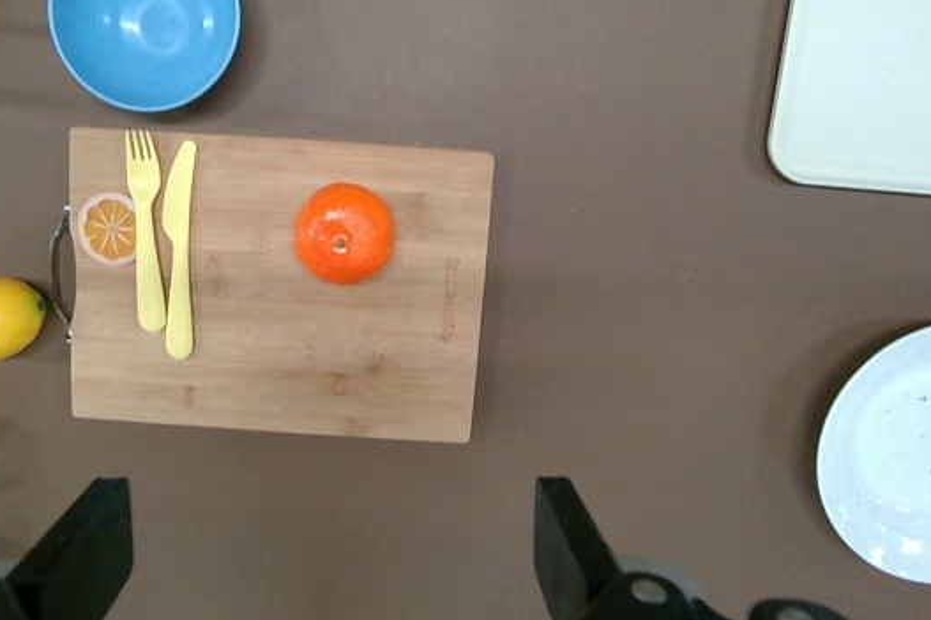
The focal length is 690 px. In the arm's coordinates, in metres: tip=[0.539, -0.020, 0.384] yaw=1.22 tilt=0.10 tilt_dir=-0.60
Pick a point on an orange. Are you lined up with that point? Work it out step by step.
Orange: at (343, 226)
Spot straight below the gripper: (374, 239)
Gap right in the image ≈ -0.021 m
Gap up in the image ≈ 0.010 m
Image right, in the arm's axes = (cos(yaw), sin(yaw)) = (cos(1.22), sin(1.22)) = (0.344, 0.939)
Image up, in the arm's axes = (-sin(yaw), cos(yaw)) = (-0.939, 0.344)
Move = gap right * image right + gap up * image up = -0.021 * (0.344, 0.939) + 0.010 * (-0.939, 0.344) = (-0.017, -0.016) m
Target = tip + move = (0.539, -0.020) + (-0.017, -0.016) = (0.522, -0.036) m
Distance to move = sqrt((-0.017)^2 + (-0.016)^2) = 0.023 m
Lined up (within 0.02 m)? 0.023 >= 0.02, so no
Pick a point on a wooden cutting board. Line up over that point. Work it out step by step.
Wooden cutting board: at (299, 354)
Spot straight below the gripper: (374, 239)
Gap right in the image ≈ -0.064 m
Gap up in the image ≈ -0.103 m
Image right, in the arm's axes = (cos(yaw), sin(yaw)) = (cos(1.22), sin(1.22)) = (0.344, 0.939)
Image up, in the arm's axes = (-sin(yaw), cos(yaw)) = (-0.939, 0.344)
Move = gap right * image right + gap up * image up = -0.064 * (0.344, 0.939) + (-0.103) * (-0.939, 0.344) = (0.075, -0.096) m
Target = tip + move = (0.539, -0.020) + (0.075, -0.096) = (0.614, -0.116) m
Distance to move = sqrt(0.075^2 + (-0.096)^2) = 0.122 m
Already lined up (within 0.02 m)? 0.122 >= 0.02, so no
